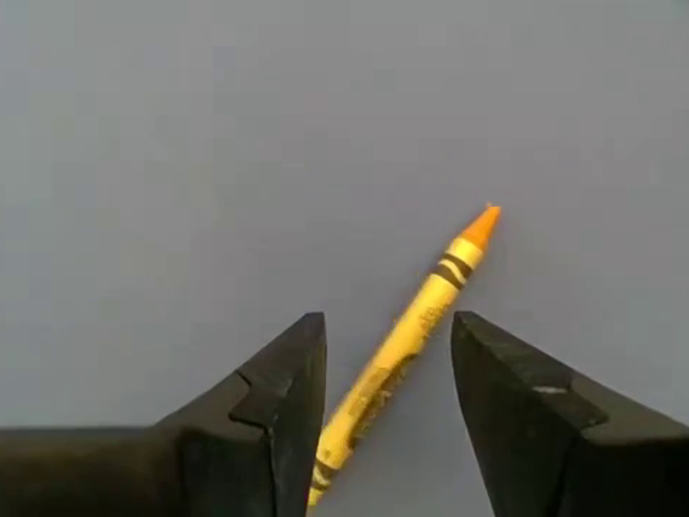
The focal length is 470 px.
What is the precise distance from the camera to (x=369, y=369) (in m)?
0.119

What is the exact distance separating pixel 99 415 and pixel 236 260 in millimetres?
54

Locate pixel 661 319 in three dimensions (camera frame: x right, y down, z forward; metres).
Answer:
(0.085, 0.016, 0.124)

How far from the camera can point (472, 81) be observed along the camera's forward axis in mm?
130

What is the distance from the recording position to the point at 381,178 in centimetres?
12.7

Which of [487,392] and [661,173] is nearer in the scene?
[487,392]

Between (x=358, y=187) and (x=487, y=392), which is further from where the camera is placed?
(x=358, y=187)

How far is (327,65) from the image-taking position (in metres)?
0.130

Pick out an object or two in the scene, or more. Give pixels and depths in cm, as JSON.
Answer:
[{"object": "yellow crayon", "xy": [415, 333], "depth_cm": 11.8}]

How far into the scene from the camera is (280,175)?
127 millimetres

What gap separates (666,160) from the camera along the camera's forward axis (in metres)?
0.128

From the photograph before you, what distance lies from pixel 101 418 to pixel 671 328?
153 mm

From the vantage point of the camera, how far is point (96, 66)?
129mm

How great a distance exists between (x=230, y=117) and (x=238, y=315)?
54mm

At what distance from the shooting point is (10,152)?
0.127m

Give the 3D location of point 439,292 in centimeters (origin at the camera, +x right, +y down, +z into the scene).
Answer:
(2.4, 0.9, 11.9)

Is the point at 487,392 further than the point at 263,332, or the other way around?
the point at 263,332

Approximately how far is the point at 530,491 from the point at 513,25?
12.0cm
